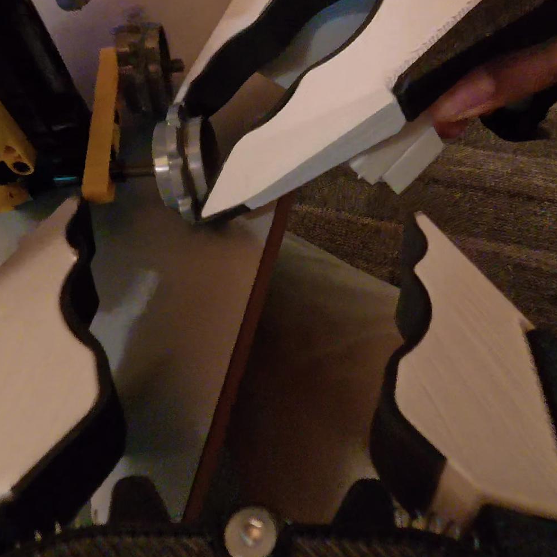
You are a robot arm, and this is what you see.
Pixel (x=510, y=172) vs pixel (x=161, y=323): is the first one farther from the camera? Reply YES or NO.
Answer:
YES
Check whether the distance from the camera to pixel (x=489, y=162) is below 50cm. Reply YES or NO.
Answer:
NO
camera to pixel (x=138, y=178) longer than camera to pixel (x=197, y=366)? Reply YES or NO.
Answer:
YES
